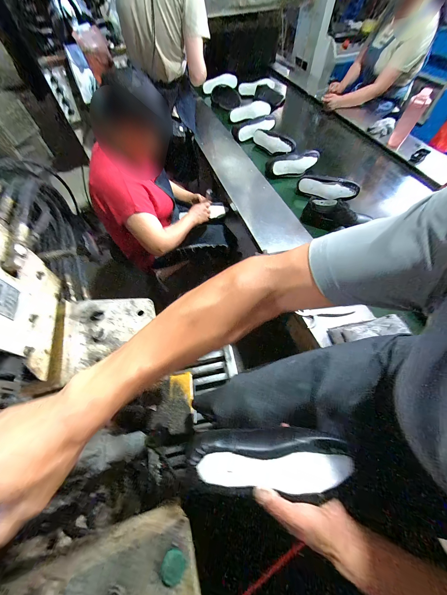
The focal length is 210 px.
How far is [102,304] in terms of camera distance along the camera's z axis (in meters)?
0.614

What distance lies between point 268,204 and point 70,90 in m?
1.805

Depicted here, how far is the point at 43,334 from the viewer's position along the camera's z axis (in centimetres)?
36.9

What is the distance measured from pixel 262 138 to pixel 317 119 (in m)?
0.614

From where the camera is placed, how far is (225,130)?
130.6 centimetres

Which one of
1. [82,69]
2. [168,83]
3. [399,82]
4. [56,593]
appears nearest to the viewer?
[56,593]

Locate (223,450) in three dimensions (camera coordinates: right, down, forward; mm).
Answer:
(0, 243, 334)

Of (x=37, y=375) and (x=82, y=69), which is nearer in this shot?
(x=37, y=375)

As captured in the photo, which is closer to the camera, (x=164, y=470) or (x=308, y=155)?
(x=164, y=470)

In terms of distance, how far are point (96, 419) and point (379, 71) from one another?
274.9 cm

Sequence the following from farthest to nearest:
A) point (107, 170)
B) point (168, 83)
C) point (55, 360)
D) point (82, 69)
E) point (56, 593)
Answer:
point (82, 69)
point (168, 83)
point (107, 170)
point (55, 360)
point (56, 593)

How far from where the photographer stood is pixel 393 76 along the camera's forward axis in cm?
161.2

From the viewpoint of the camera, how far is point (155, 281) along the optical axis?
1.217 meters

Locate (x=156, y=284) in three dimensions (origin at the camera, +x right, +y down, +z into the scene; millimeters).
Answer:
(-391, -75, 1224)

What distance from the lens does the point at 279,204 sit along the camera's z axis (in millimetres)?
996

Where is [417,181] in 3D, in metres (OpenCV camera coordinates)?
(1.067, -0.640, 1.155)

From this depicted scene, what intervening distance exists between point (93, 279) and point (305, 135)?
6.217 feet

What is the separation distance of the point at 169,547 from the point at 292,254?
585 mm

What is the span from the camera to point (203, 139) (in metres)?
1.290

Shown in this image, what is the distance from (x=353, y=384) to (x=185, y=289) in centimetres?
97.7

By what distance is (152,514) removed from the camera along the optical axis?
49.2 centimetres

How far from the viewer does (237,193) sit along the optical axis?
1.167 m
